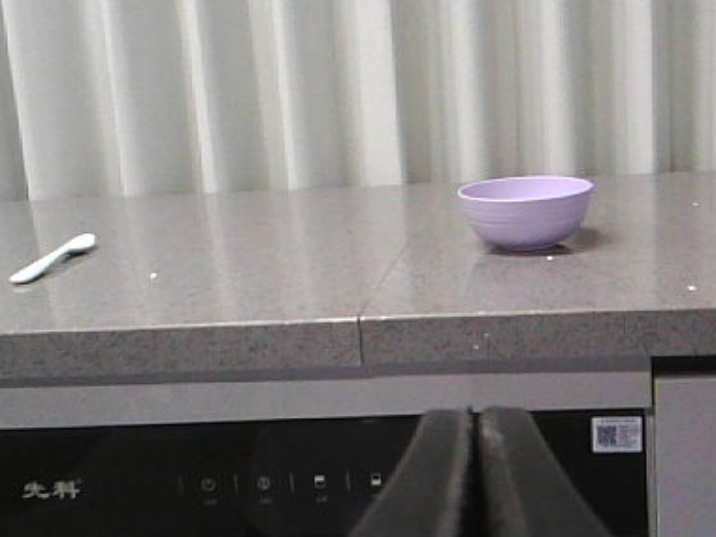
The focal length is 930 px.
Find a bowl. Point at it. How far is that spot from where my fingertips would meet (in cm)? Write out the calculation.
Where the fingertips would meet: at (479, 476), depth ≈ 12.0 cm
Bowl: at (519, 211), depth ≈ 86.3 cm
Ahead = object depth − fingertip depth = 86.3 − 12.0 = 74.3 cm
Right of the fingertips ≈ 3.7 cm
Down from the fingertips ≈ -5.9 cm
Straight-line distance = √(ahead² + right² + down²) = √(74.3² + 3.7² + (-5.9)²) = 74.6 cm
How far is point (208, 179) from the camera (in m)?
1.388
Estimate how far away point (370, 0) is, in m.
1.304
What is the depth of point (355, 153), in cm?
138.2
